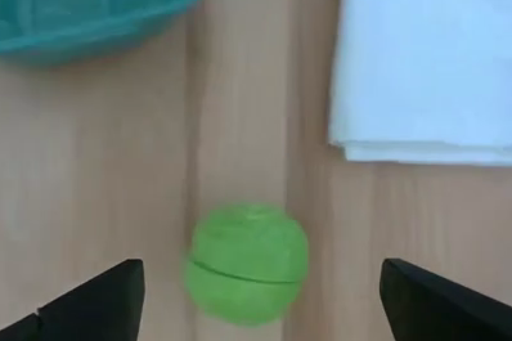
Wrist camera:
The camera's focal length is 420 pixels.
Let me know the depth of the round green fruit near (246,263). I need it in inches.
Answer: 6.1 inches
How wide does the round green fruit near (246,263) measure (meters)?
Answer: 0.048 meters
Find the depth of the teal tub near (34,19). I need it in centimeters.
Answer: 16.4 centimeters
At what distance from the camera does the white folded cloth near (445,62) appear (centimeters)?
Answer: 18.9 centimeters
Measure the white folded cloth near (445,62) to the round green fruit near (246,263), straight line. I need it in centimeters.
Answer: 13.2 centimeters
